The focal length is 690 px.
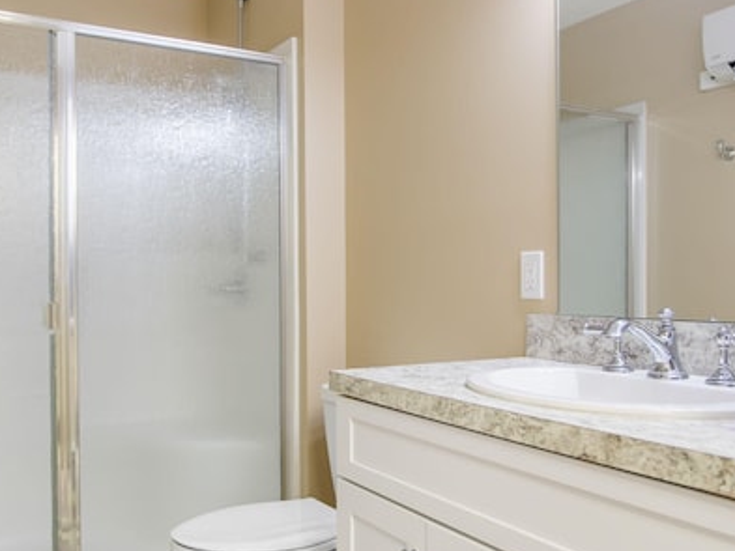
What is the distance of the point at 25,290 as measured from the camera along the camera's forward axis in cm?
201

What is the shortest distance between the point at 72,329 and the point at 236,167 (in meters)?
0.77

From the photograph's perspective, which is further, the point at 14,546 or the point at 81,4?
the point at 81,4

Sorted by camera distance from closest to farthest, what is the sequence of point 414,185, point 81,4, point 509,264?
point 509,264 → point 414,185 → point 81,4

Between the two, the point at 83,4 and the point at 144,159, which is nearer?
the point at 144,159

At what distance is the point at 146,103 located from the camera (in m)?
2.21

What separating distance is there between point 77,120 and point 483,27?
1.23 metres

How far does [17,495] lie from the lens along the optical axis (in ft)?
6.57

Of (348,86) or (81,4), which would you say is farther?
(81,4)

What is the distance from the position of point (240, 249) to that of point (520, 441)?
5.28ft

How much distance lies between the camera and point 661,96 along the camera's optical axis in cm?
145

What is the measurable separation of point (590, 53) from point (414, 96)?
1.96 ft

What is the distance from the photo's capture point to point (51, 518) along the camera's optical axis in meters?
2.04

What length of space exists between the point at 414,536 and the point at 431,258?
0.97 meters

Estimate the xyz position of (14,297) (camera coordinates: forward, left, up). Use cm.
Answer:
(200, 106, -7)

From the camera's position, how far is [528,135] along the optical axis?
66.4 inches

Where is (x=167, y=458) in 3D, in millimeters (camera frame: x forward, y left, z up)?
(2239, 664, -607)

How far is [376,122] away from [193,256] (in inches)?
29.3

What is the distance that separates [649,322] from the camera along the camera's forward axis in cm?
141

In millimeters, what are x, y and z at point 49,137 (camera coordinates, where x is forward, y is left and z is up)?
(2049, 970, 422)

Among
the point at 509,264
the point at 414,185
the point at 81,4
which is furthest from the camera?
the point at 81,4

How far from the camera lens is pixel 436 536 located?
109 centimetres

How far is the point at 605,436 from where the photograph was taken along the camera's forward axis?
83cm
